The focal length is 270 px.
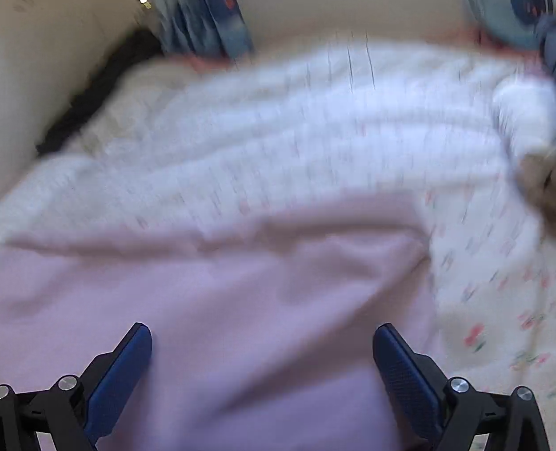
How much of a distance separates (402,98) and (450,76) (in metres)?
0.22

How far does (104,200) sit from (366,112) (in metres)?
0.54

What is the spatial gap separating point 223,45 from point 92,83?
1.835 ft

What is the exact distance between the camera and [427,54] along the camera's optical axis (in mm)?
586

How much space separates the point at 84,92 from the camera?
81.3 centimetres

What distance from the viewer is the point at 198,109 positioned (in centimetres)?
79.1

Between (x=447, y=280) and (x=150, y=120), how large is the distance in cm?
87.2

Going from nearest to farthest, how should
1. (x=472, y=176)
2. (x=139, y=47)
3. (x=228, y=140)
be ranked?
(x=472, y=176)
(x=228, y=140)
(x=139, y=47)

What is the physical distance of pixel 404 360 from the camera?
0.260 ft

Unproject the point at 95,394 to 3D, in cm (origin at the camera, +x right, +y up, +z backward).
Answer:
(-5.2, -4.8, -5.4)

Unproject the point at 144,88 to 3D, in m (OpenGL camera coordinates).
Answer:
(-0.465, 0.508, -0.815)

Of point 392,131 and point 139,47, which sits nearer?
point 392,131

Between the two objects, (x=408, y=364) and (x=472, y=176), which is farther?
(x=472, y=176)

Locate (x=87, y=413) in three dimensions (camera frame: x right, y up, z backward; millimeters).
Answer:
(-51, -50, -48)

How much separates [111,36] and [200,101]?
842 mm

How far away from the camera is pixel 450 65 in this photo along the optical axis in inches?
21.01

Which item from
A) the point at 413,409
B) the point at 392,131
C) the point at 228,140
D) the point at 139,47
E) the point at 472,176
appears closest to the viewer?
the point at 413,409

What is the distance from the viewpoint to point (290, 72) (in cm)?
66.6

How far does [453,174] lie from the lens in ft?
0.96

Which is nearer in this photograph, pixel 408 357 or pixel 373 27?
pixel 408 357

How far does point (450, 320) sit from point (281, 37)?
45.50 inches

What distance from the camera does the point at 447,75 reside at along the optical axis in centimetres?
50.4

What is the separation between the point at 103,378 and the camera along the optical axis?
6.2cm
